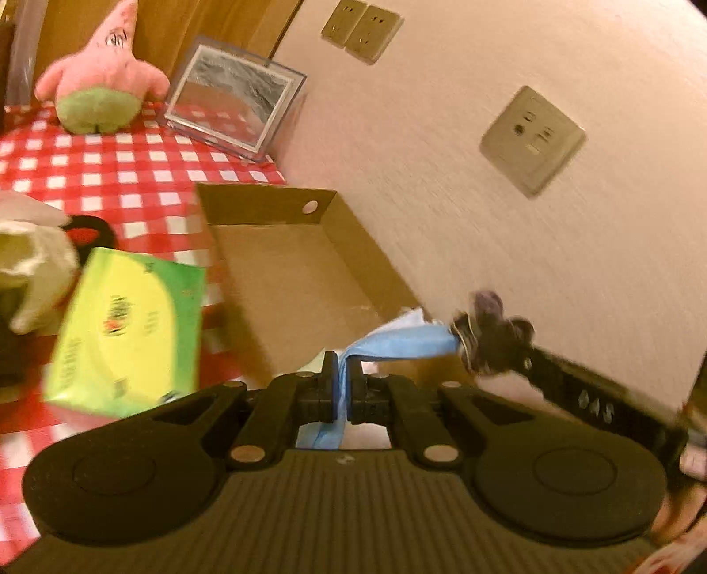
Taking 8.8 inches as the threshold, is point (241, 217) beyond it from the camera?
Yes
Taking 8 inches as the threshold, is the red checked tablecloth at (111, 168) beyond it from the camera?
Yes
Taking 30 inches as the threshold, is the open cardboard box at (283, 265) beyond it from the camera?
No
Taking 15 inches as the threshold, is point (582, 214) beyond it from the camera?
No
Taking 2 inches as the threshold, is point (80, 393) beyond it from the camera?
Yes
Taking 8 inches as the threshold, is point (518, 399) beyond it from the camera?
Yes
